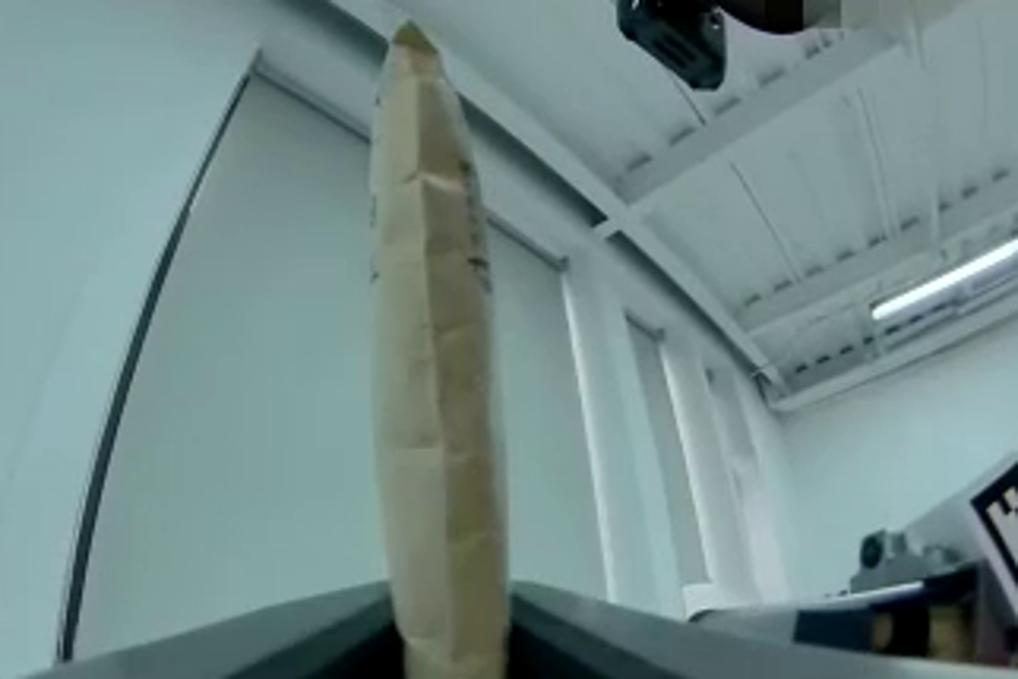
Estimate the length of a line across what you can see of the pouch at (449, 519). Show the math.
Actual span ≈ 2.2 cm
Opposite edges: (381, 524), (504, 516)
Apparent span = √((504 - 381)² + (524 - 516)²) = 123 px
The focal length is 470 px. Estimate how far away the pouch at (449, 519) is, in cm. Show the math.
Depth = focal length × actual span / apparent span = 470 × 2.2 / 123 = 8.4 cm
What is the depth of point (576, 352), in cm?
197.8
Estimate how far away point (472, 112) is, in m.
1.718
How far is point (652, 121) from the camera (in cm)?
190.6
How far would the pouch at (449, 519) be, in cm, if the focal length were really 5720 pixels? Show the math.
Depth = focal length × actual span / apparent span = 5720 × 2.2 / 123 = 102.3 cm
